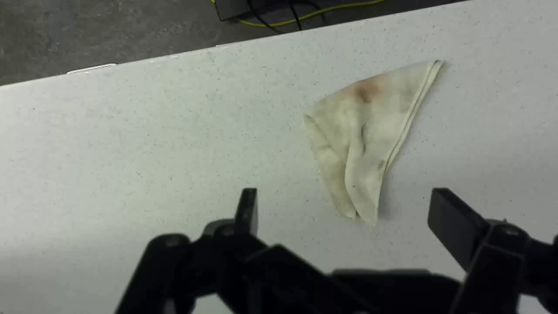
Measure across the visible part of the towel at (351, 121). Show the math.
Physical size ≈ 14.4 cm
Edges: (313, 105), (402, 142)
Size in the image = √((402 − 313)² + (142 − 105)²) = 96 px
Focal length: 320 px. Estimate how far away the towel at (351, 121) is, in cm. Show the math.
Depth = focal length × physical size / size in the image = 320 × 14.4 / 96 = 48.0 cm
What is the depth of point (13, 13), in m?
1.283
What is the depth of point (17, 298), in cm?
57.9
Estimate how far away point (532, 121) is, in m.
0.466
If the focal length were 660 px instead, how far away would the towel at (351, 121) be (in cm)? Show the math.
Depth = focal length × physical size / size in the image = 660 × 14.4 / 96 = 99.0 cm
